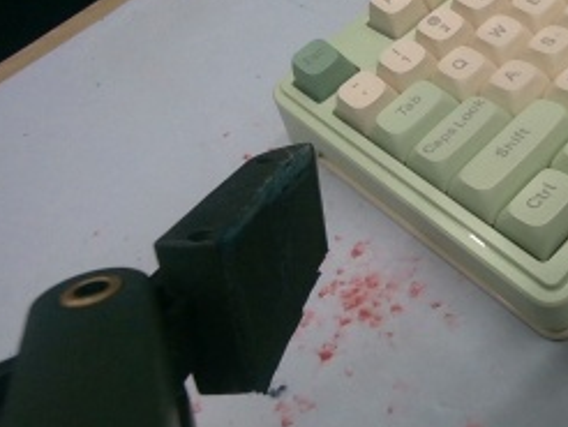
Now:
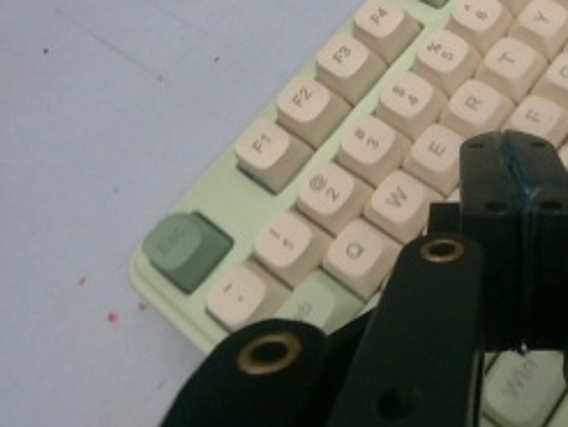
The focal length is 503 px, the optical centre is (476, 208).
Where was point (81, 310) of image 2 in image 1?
[222, 153]
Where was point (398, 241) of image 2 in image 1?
[495, 61]
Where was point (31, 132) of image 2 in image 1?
[197, 44]
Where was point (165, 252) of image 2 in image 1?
[309, 63]
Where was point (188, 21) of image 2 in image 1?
out of view
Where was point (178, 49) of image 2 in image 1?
out of view
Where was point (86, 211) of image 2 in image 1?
[233, 91]
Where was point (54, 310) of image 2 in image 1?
[201, 154]
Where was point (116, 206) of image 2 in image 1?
[257, 87]
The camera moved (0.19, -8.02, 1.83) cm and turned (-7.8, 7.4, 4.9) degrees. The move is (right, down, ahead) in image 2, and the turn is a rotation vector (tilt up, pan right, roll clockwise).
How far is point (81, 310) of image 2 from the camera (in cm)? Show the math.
In image 1: (222, 153)
Lens distortion: small
With the camera's turn undone = (222, 153) rotated by (7.8, -7.4, -4.9) degrees = (120, 102)
Disparity in y = 102 - 310 = -208 px
Pixels from centre = 102 - 208 = -106 px
Depth = (focal length · move down - pixels from centre · move ahead) / disparity = (503 · (-8.02) - (-106) · 1.83) / (-208) = (-4034.06 - (-193.98)) / (-208) = -3840.08 / (-208) = 18.5 cm
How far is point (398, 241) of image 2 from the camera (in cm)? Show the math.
In image 1: (495, 61)
Lens distortion: small
With the camera's turn undone = (495, 61) rotated by (7.8, -7.4, -4.9) degrees = (413, -16)
Disparity in y = -16 - 241 = -257 px
Pixels from centre = -16 - 208 = -224 px
Depth = (focal length · move down - pixels from centre · move ahead) / disparity = (503 · (-8.02) - (-224) · 1.83) / (-257) = (-4034.06 - (-409.92)) / (-257) = -3624.14 / (-257) = 14.1 cm
